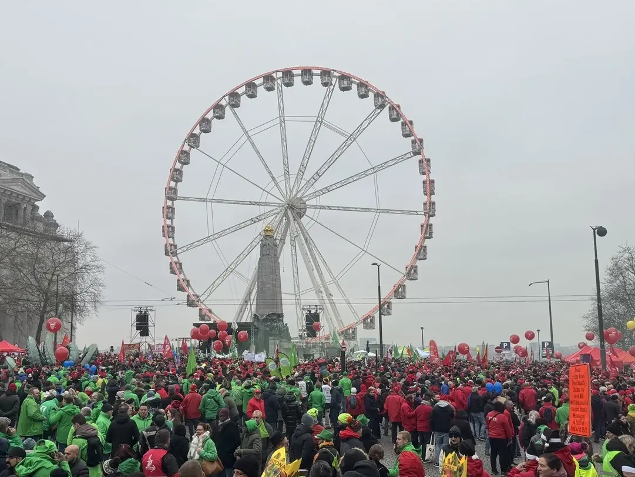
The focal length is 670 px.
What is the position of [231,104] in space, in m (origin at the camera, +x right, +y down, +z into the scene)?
(-5.92, -9.24, 45.86)

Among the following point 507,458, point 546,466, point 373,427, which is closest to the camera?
point 546,466

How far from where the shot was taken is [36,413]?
12238 mm

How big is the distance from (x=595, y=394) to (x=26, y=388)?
14.0 m

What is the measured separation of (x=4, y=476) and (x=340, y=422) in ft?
15.9

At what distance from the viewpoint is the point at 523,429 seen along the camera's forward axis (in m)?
11.4

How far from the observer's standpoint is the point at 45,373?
2369 cm

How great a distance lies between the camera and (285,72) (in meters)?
45.3

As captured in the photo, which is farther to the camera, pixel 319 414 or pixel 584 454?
pixel 319 414

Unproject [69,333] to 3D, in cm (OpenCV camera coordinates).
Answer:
(-2624, 999, 7017)

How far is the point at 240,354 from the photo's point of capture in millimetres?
48501

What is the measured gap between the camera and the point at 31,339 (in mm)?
32551

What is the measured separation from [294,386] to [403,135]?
99.9 feet

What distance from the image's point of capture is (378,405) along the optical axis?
16830 millimetres

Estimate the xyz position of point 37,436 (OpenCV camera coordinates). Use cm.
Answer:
(-534, 377, 1265)

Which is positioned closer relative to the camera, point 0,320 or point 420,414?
point 420,414

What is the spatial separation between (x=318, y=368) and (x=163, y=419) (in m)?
17.1

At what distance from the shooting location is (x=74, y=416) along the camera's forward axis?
32.3 ft

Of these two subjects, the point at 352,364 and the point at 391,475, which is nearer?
the point at 391,475

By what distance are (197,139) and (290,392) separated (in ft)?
110

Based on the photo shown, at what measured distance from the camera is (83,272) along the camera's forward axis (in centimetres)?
6052

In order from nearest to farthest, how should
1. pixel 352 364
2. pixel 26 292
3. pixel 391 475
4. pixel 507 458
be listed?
pixel 391 475 < pixel 507 458 < pixel 352 364 < pixel 26 292

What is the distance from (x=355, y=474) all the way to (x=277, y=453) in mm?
1219
